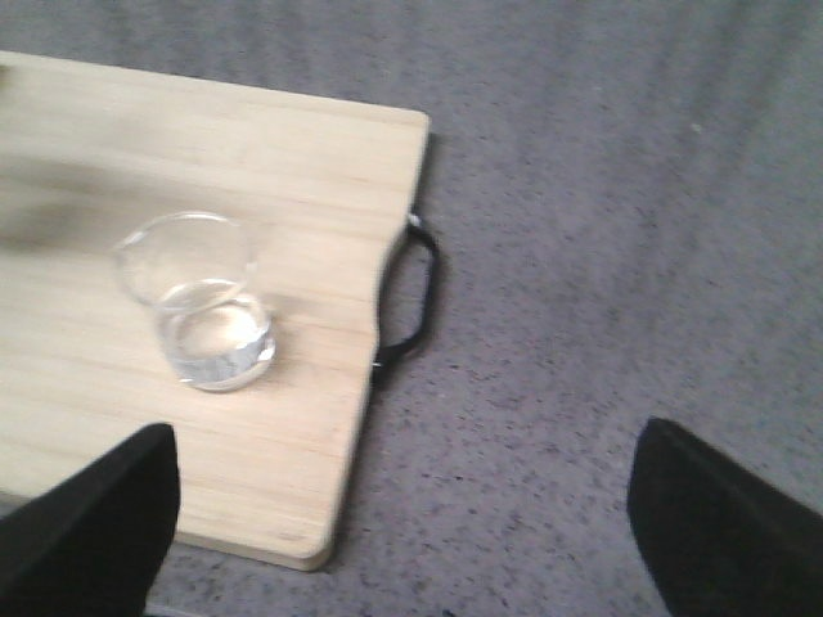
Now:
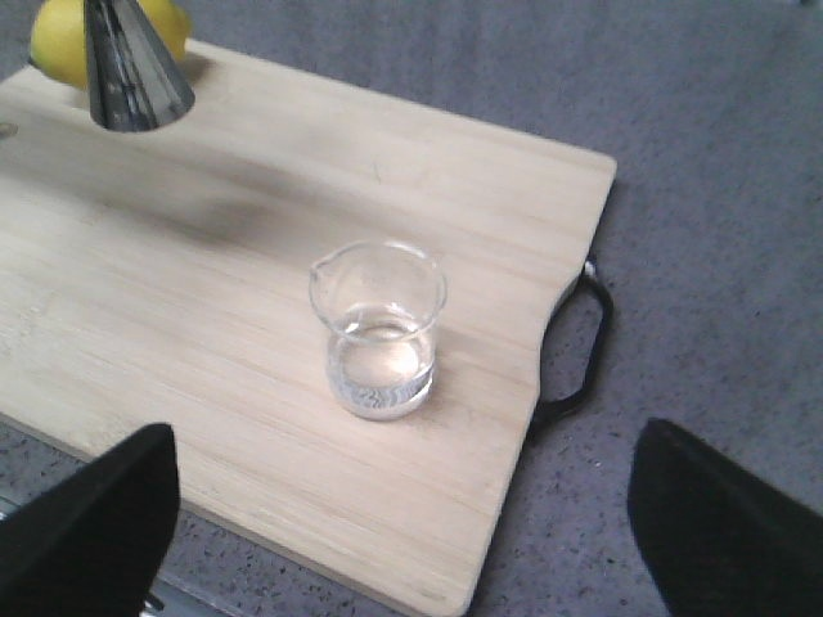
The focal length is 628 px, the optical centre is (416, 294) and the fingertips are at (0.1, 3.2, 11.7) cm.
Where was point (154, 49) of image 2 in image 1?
out of view
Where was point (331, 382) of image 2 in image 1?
[172, 363]
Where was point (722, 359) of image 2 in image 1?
[541, 283]
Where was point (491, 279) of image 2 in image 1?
[322, 242]
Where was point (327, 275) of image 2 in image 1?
[135, 257]
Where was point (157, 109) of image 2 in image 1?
out of view
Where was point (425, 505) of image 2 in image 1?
[277, 460]
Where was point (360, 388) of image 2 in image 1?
[199, 362]
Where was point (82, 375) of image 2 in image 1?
out of view
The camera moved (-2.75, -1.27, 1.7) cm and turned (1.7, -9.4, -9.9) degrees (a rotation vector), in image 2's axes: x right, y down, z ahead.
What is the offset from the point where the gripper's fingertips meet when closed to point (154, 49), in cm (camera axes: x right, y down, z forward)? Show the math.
In image 1: out of view, so can't triangulate
Depth by eye ≈ 24.5 cm
Right of the camera = (x − centre x) × depth ÷ focal length = (154 − 416) × 24.5 ÷ 628 = -10.2 cm
Down from the camera = (y − centre y) × depth ÷ focal length = (49 − 294) × 24.5 ÷ 628 = -9.6 cm
Offset = (right, down, depth) − fingertips = (-10.2, -9.6, 24.5) − (0.1, 3.2, 11.7) = (-10.3, -12.8, 12.8) cm
Would closing now pinch that exact spot? no
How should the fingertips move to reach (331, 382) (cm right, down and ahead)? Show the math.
In image 1: (172, 363)
Lens distortion: small
With the camera's turn undone = (172, 363) rotated by (-1.7, 9.4, 9.9) degrees = (274, 346)
Shift in x = 274 − 331 = -57 px
Pixels from centre = 274 − 416 = -142 px
Depth = (focal length × move right − pixels from centre × move ahead) ÷ shift = (628 × (-2.75) − (-142) × 1.7) ÷ (-57) = (-1727 − (-241.4)) ÷ (-57) = -1485.6 ÷ (-57) = 26.1 cm
Right of the camera = (x − centre x) × depth ÷ focal length = (331 − 416) × 26.1 ÷ 628 = -3.5 cm
Down from the camera = (y − centre y) × depth ÷ focal length = (382 − 294) × 26.1 ÷ 628 = 3.7 cm
Offset = (right, down, depth) − fingertips = (-3.5, 3.7, 26.1) − (0.1, 3.2, 11.7) = (-3.6, 0.5, 14.4) cm
Would closing now pinch that exact spot? no
